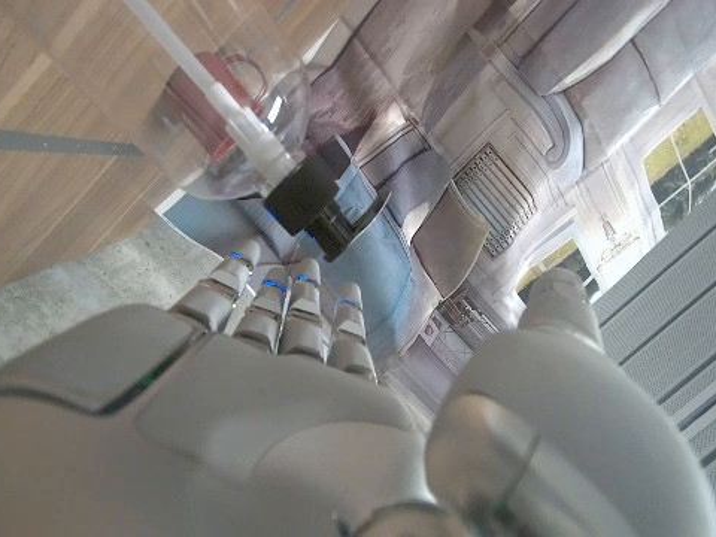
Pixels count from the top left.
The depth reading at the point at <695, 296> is 53.7 inches.
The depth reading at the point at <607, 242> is 30.9 inches.
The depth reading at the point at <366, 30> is 27.4 inches.
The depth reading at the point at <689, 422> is 43.9 inches.
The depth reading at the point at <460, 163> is 28.9 inches.
